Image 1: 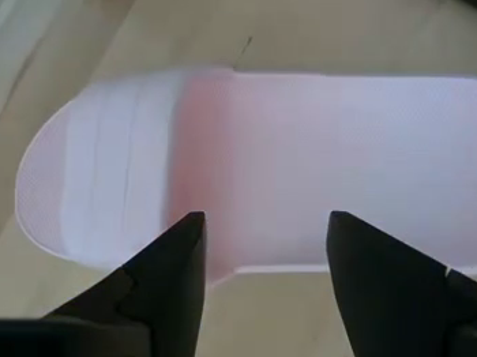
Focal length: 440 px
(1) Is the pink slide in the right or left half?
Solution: right
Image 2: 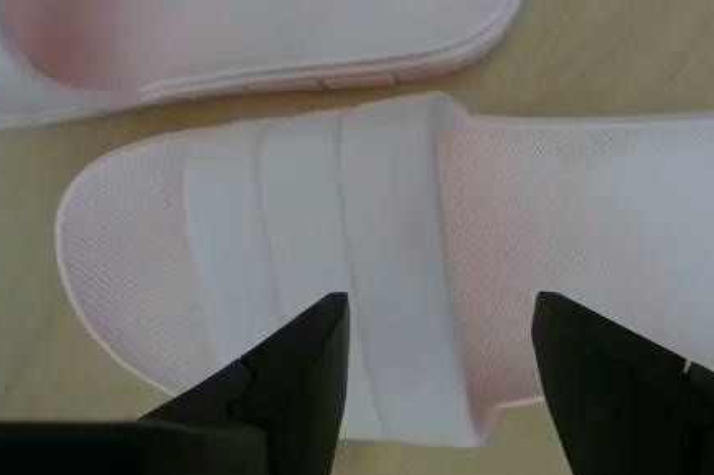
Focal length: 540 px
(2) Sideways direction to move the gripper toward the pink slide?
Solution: right
